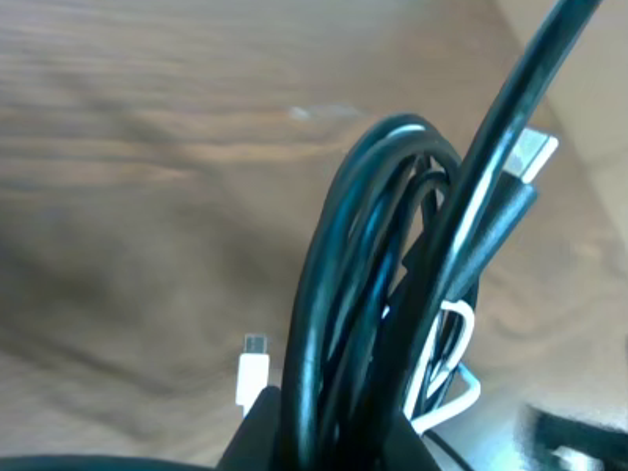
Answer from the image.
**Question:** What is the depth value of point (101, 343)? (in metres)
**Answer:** about 0.266 metres

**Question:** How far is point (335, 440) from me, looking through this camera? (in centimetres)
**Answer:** about 7.4 centimetres

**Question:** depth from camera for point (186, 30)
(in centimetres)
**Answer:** about 38.1 centimetres

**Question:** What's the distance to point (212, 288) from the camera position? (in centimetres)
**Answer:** about 31.5 centimetres

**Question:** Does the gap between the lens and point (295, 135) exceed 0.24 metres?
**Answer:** yes

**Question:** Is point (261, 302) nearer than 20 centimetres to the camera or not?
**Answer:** no

